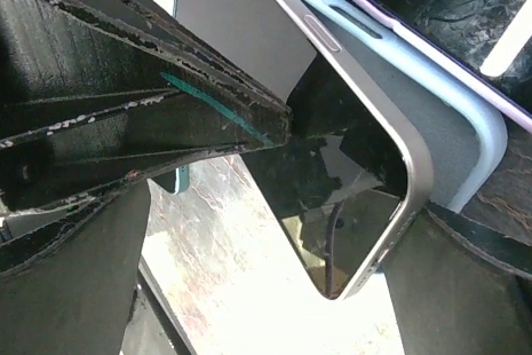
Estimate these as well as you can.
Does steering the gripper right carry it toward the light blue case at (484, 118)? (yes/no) Yes
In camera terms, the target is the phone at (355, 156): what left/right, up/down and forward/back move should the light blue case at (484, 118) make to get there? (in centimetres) 3cm to the left, 1cm down and 1cm forward
